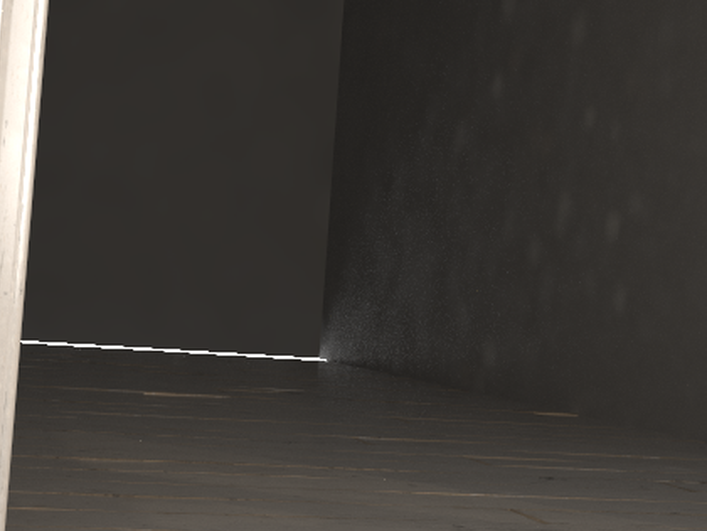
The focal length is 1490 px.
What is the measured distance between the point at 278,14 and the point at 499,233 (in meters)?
2.58

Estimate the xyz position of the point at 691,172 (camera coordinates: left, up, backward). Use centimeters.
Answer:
(-101, 28, -451)

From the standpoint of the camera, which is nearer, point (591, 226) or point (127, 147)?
point (591, 226)

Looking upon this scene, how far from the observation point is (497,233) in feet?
19.1

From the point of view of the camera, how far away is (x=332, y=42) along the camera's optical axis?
798 cm

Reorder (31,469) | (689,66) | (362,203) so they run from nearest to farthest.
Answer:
(31,469) → (689,66) → (362,203)

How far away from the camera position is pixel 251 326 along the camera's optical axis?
785 cm

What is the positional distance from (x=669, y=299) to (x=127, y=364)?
2392 mm

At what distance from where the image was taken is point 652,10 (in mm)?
4795

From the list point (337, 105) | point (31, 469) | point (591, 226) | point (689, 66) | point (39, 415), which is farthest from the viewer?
point (337, 105)

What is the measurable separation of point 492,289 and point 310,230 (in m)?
2.26

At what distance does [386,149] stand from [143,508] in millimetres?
4977

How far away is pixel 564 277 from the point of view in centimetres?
526

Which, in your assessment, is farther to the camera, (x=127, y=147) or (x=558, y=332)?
(x=127, y=147)

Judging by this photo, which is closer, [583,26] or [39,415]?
[39,415]

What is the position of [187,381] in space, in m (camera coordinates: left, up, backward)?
(0.59, -0.41, -5.26)

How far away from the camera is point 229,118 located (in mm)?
7806

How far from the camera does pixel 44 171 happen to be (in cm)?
750

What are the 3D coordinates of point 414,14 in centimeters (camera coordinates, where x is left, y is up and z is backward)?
(-28, 117, -690)

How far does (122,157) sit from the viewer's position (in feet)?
25.0

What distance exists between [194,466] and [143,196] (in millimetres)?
4926

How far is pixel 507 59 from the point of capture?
19.2 feet

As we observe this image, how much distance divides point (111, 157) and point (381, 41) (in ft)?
4.96
